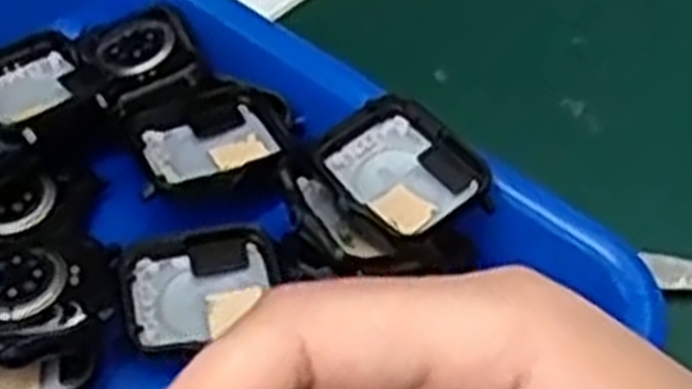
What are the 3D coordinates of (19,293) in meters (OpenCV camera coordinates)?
(-0.081, 0.025, 0.288)

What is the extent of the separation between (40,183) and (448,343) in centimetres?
17.6

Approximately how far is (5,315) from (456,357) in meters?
0.141

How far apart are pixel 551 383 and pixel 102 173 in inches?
7.28

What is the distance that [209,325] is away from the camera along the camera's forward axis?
0.998 feet

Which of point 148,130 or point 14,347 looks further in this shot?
point 148,130

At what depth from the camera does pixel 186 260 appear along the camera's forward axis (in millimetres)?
315

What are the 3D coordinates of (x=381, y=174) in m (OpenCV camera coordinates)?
(0.010, -0.005, 0.317)

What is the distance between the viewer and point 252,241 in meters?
0.318

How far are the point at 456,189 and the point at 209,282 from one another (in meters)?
0.072

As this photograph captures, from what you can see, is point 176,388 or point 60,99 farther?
point 60,99

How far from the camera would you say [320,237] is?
0.293 metres

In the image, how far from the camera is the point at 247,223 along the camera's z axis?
0.315m

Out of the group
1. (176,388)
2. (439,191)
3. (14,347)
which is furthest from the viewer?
(439,191)

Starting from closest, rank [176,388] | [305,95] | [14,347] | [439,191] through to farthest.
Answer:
[176,388] → [14,347] → [439,191] → [305,95]

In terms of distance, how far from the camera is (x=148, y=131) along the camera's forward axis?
337 millimetres

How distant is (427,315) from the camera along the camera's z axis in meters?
0.187

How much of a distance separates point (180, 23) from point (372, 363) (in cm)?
20.3

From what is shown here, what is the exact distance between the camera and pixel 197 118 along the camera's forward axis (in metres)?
0.344

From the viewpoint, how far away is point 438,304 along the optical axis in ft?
0.617

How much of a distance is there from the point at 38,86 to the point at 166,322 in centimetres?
8.7

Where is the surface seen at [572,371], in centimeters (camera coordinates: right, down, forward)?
(3.8, 2.9, 18.8)

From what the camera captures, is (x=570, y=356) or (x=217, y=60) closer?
(x=570, y=356)
